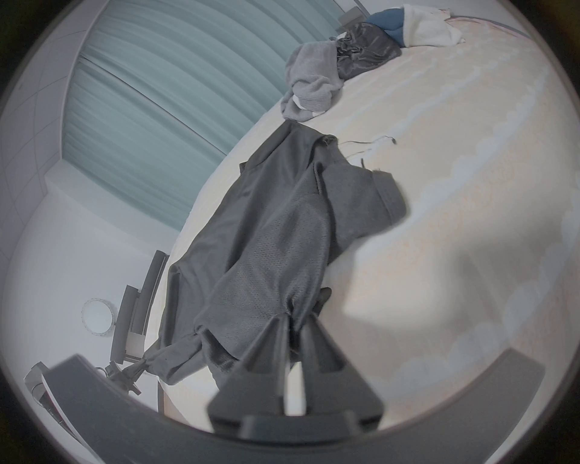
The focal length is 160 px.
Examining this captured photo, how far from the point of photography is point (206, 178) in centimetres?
160.3

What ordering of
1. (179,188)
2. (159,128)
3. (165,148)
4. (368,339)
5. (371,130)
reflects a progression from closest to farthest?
(368,339) → (371,130) → (159,128) → (165,148) → (179,188)

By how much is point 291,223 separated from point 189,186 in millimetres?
2047

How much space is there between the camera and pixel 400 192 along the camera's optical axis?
0.087m

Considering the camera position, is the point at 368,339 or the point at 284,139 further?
the point at 284,139

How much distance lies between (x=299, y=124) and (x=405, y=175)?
218mm

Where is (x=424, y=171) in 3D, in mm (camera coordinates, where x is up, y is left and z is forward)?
(40, -90, 79)

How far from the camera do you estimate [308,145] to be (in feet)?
0.587

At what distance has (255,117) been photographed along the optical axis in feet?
3.881

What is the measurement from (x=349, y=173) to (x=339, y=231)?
0.045 metres

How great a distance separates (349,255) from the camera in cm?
9.4

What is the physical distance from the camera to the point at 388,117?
12.1 cm

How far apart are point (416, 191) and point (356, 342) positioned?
0.311ft

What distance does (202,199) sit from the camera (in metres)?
0.794

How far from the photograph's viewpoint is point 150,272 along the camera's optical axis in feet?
5.558

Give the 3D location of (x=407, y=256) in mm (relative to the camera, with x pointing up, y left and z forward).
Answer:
(-12, -62, 70)

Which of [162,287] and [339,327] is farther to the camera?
[162,287]

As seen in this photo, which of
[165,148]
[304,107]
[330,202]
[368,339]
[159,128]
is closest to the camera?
[368,339]

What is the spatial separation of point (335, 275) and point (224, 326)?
0.099 m

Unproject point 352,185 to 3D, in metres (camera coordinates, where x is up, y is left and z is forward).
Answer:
(0.032, -0.043, 0.099)

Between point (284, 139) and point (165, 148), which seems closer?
point (284, 139)

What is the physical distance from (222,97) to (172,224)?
6.553 feet

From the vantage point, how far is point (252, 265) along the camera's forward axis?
0.368 feet
